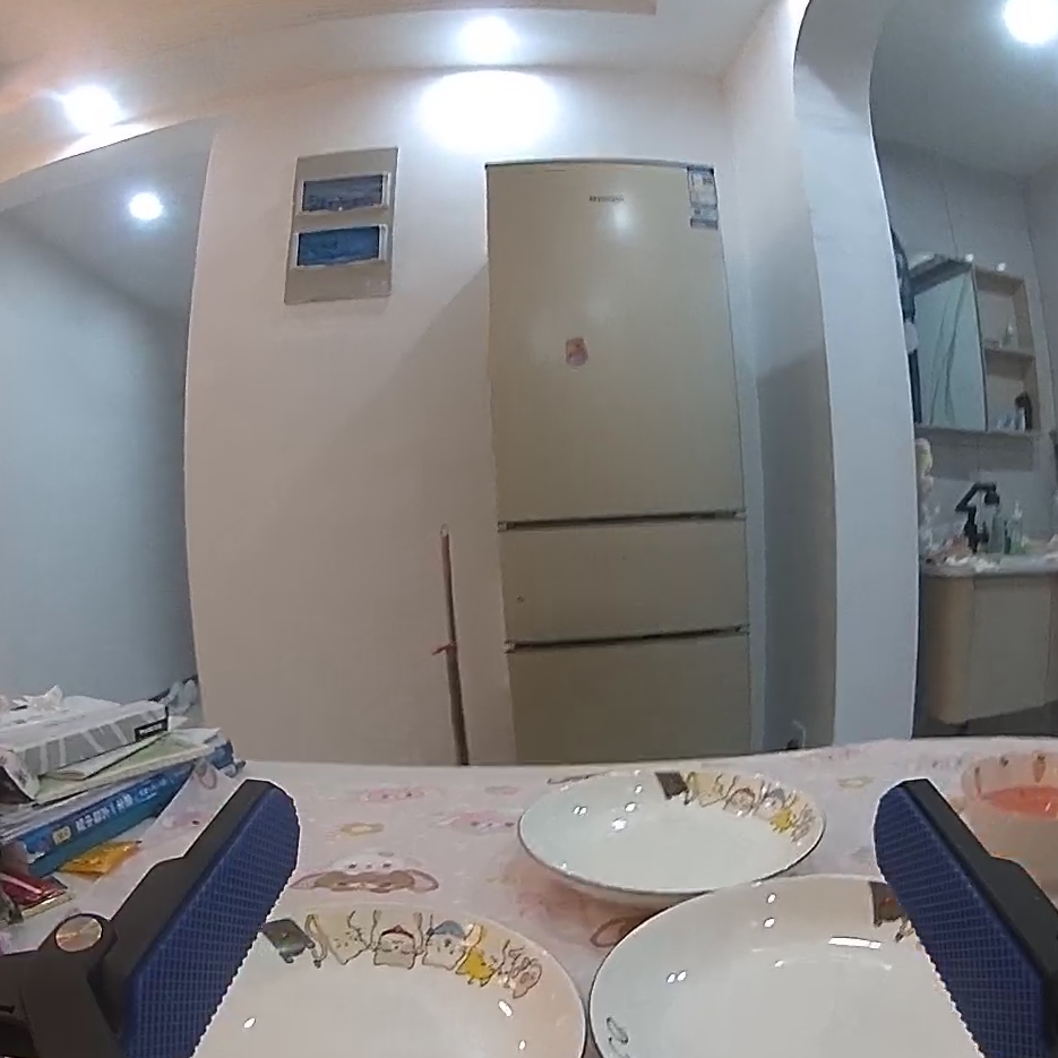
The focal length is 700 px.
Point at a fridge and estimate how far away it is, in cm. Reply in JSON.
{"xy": [610, 327], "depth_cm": 140.5}
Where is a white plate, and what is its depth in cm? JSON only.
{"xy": [786, 1022], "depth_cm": 25.6}
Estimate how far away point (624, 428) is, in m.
1.423
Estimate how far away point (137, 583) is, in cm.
323.4
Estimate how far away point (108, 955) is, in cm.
5.9
